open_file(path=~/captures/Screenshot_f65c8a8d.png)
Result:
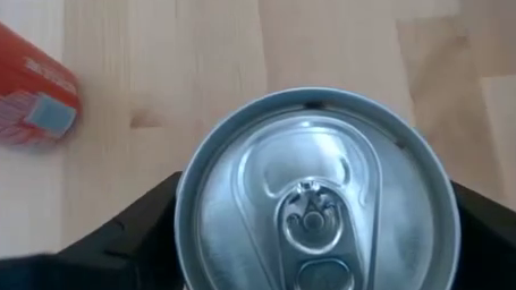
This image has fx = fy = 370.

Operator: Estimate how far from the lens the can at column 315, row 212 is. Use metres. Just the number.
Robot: 0.085
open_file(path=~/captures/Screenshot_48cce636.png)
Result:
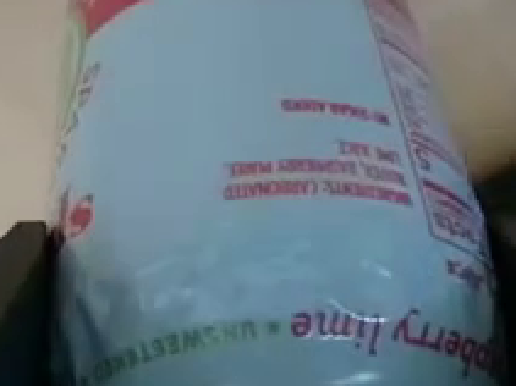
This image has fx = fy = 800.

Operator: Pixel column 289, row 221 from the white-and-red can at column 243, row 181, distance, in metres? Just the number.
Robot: 0.007
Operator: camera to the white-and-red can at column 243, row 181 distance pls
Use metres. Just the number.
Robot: 0.085
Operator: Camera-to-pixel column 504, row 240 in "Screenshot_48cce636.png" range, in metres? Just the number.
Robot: 0.103
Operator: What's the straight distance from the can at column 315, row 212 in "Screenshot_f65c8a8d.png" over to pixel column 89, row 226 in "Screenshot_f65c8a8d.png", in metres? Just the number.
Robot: 0.195
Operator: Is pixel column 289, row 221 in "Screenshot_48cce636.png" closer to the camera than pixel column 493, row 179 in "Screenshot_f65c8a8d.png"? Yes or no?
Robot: Yes
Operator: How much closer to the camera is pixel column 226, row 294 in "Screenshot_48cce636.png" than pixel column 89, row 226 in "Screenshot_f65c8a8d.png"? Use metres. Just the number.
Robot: 0.157
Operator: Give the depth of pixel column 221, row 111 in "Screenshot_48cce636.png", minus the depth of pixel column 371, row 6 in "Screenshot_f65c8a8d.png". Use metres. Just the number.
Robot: -0.164
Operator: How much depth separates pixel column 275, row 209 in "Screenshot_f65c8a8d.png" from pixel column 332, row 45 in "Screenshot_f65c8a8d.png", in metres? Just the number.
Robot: 0.164
